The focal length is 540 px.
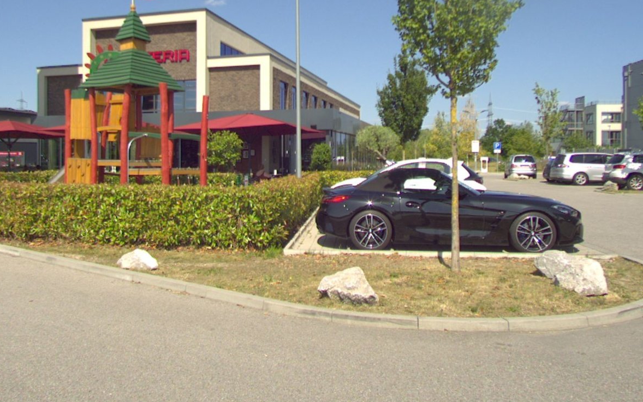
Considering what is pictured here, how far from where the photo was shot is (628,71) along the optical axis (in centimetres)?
3326

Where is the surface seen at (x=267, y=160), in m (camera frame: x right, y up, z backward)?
(-2.83, 2.03, -28.24)

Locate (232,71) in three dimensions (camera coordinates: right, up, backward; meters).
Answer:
(-4.80, 6.77, -28.58)

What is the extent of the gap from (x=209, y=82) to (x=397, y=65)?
35.2 ft

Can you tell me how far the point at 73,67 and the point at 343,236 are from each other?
27.8 metres

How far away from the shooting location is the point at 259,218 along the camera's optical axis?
8.87m

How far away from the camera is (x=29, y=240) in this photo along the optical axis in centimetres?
927

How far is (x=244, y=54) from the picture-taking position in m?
34.1

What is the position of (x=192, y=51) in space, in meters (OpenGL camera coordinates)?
(-7.09, 8.03, -29.06)

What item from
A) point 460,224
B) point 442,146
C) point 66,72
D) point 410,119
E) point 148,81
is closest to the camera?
point 460,224

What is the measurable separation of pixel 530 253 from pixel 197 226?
516cm

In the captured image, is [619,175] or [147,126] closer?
[147,126]

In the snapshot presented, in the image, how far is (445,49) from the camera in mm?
7145

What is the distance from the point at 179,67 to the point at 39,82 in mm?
9397

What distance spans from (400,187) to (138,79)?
6776mm

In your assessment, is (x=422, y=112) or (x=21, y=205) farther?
(x=422, y=112)

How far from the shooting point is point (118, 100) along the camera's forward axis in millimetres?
14200

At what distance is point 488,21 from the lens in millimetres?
6204

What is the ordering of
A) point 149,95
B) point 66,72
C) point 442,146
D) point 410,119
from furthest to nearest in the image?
point 442,146
point 66,72
point 410,119
point 149,95

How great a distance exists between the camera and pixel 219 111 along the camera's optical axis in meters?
28.9

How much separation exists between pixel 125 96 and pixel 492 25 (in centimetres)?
847

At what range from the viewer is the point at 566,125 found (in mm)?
35999

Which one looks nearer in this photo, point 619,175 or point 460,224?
point 460,224
